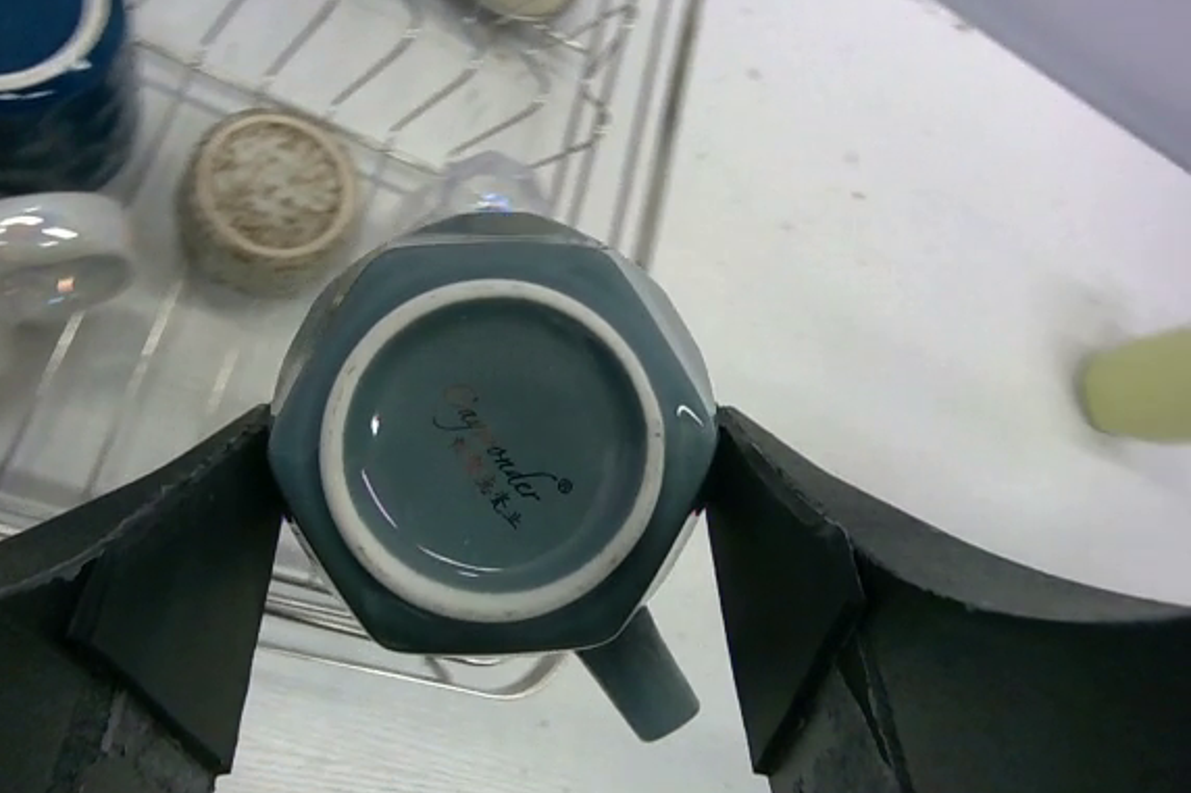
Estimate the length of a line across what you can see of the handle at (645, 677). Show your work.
Real size: about 1.4 cm
Endpoints: (612, 701), (674, 658)
Size in the image = sqrt((674 - 612)^2 + (701 - 658)^2) = 75 px
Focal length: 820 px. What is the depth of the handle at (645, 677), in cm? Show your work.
Distance from the camera = focal length * real size / size in the image = 820 * 1.4 / 75 = 15.3 cm
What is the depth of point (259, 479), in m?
0.13
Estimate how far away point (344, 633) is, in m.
0.34
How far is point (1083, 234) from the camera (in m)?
0.65
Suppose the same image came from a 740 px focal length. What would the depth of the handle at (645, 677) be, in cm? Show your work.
Distance from the camera = focal length * real size / size in the image = 740 * 1.4 / 75 = 13.8 cm
